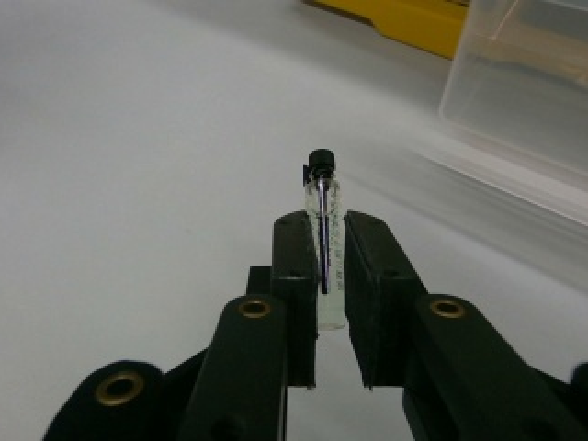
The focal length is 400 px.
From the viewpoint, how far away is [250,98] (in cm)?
22.9

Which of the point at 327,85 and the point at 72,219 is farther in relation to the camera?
the point at 327,85

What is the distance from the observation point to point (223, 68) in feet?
0.804

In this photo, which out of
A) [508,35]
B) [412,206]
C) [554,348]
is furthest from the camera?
[508,35]

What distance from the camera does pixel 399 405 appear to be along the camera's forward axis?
0.457 ft

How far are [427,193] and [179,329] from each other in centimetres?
12.4

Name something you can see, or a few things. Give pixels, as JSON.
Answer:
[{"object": "small glass vial", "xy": [324, 241]}]

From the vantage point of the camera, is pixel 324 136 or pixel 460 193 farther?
pixel 324 136

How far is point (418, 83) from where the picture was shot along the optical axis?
0.737 ft

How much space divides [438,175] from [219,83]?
0.137 metres

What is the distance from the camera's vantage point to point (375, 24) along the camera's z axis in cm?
24.5

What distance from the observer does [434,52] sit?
0.235 metres

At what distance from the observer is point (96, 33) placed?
276 mm

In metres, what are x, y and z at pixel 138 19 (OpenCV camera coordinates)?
(-0.111, -0.143, 0.281)

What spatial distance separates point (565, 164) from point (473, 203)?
5.1 cm

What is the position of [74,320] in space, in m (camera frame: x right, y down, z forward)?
(-0.092, 0.042, 0.165)

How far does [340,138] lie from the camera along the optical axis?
0.207m

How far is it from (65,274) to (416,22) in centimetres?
22.7
